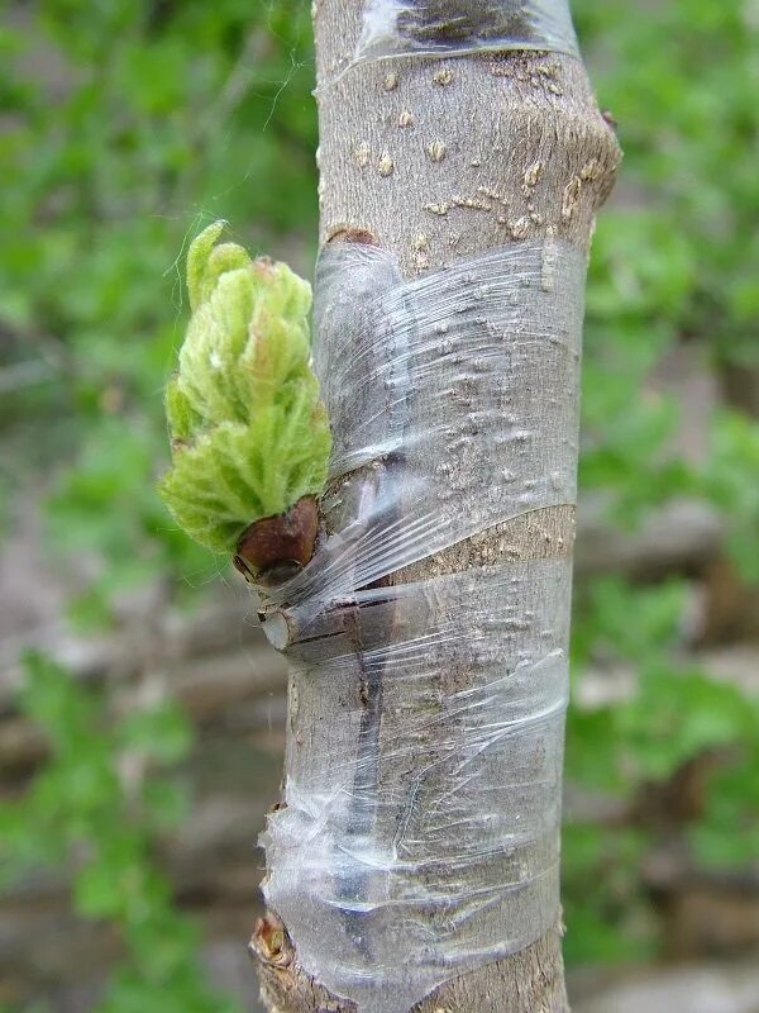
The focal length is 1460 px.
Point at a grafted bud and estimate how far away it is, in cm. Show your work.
Position in the image: (243, 396)
Edges: (223, 224), (235, 551)
Apparent size = sqrt((235 - 223)**2 + (551 - 224)**2) = 327 px
Physical size ~ 2.4 cm
Distance from the camera = focal length * physical size / apparent size = 1460 * 2.4 / 327 = 10.7 cm
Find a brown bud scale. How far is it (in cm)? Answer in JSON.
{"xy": [278, 540], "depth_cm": 11.5}
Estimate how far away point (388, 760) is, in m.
0.12
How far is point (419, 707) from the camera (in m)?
0.12
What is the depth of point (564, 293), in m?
0.12
